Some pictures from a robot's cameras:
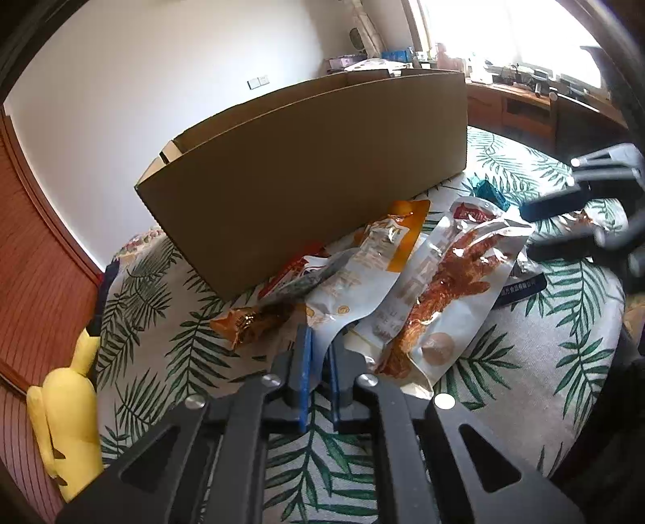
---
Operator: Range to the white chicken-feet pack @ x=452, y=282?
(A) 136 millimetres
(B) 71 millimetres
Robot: A
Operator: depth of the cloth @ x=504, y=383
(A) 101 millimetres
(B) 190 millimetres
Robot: A
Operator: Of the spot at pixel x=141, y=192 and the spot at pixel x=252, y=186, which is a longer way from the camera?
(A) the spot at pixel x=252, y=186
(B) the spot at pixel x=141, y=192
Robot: A
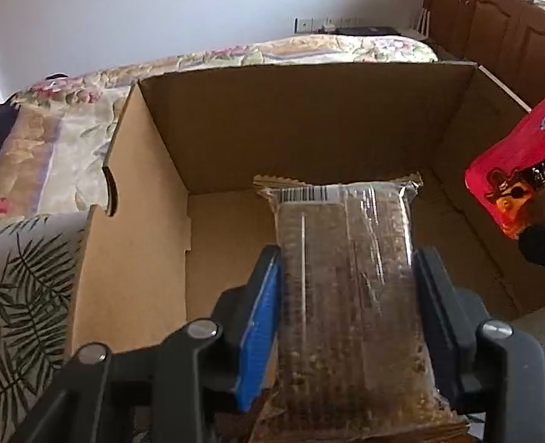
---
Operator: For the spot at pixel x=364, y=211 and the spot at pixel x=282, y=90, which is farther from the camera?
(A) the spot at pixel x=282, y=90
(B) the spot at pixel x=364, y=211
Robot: A
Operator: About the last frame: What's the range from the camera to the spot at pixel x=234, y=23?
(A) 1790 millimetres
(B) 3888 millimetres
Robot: A
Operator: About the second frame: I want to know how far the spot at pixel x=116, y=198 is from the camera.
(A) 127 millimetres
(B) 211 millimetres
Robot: B
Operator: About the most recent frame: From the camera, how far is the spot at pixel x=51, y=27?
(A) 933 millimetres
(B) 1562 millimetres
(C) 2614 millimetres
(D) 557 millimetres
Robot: B
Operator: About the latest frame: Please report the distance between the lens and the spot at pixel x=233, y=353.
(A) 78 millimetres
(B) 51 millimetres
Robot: A
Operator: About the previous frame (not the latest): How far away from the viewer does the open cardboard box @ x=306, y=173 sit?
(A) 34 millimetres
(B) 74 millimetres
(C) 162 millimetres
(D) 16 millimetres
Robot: C
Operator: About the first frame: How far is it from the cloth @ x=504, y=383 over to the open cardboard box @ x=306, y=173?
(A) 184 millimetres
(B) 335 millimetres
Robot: A
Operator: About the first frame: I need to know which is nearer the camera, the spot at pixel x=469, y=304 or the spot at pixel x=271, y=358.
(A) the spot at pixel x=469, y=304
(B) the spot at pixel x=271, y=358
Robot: A
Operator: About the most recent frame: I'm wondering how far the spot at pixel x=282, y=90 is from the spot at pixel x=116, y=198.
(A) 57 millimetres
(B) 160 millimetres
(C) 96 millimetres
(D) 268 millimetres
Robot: B
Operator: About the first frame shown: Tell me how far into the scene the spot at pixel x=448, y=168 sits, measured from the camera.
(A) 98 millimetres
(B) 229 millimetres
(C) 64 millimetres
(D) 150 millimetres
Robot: B
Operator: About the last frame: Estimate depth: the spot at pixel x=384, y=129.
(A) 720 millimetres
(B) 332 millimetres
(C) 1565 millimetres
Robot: B
